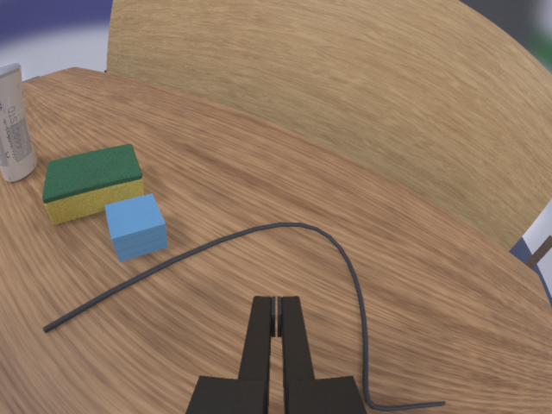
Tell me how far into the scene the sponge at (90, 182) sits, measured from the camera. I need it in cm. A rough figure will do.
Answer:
Approximately 16 centimeters.
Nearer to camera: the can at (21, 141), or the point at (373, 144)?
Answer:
The can at (21, 141).
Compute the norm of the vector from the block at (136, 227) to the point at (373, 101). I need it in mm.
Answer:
Approximately 546 millimeters.
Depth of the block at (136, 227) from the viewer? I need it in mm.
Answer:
Approximately 153 millimeters.
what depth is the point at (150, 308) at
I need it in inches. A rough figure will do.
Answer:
Approximately 5 inches.
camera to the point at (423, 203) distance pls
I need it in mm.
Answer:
Approximately 380 millimeters.
